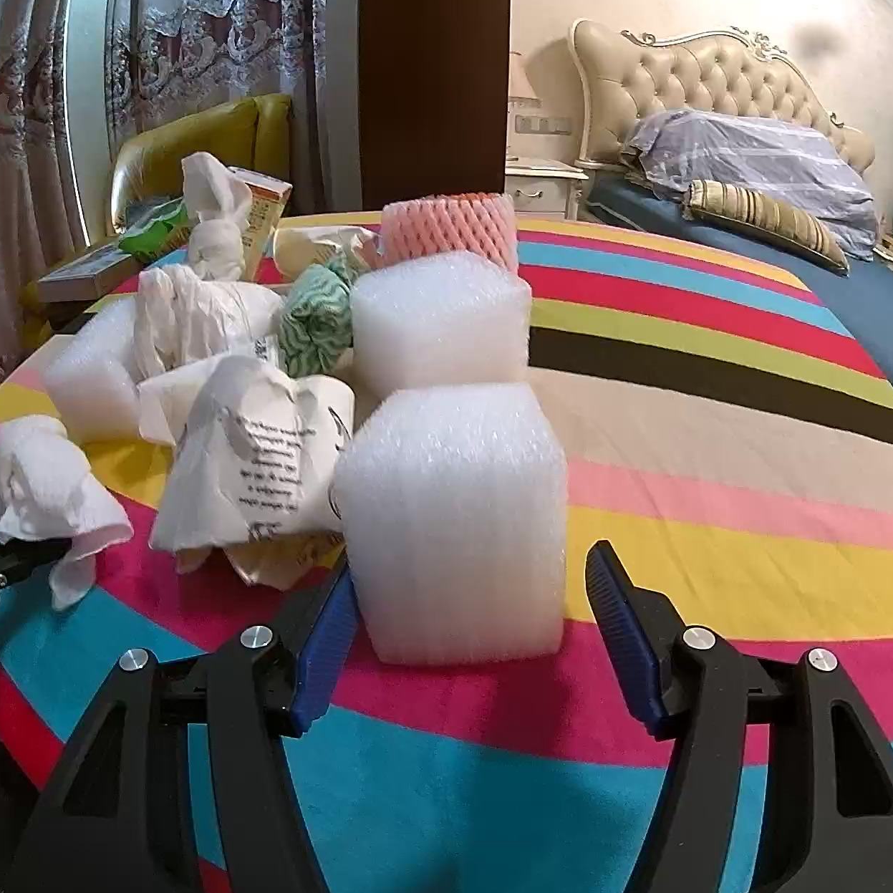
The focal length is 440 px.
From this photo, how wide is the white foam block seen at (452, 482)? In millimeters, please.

Approximately 51 mm

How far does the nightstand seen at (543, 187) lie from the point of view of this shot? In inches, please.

Approximately 57.6 in

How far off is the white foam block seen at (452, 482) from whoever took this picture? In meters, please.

Approximately 0.094 m

